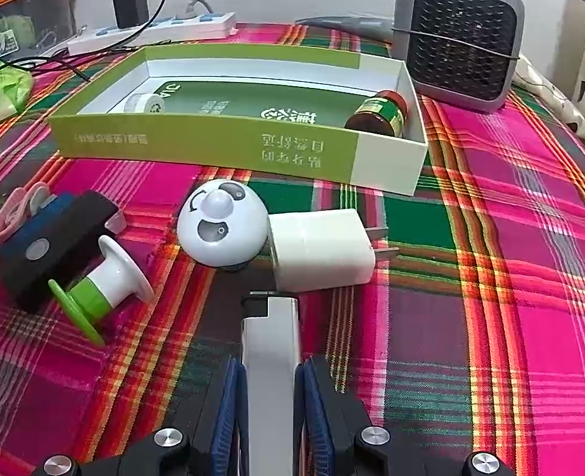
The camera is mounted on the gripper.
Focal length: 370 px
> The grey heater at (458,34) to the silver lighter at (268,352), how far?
294 mm
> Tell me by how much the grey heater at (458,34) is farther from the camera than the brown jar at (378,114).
54 mm
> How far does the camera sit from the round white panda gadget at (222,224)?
152 mm
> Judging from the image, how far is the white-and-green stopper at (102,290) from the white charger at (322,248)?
85 mm
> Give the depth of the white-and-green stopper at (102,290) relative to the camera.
120 mm
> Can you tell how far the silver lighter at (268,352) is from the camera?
118 mm
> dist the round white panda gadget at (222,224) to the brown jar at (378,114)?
113 mm
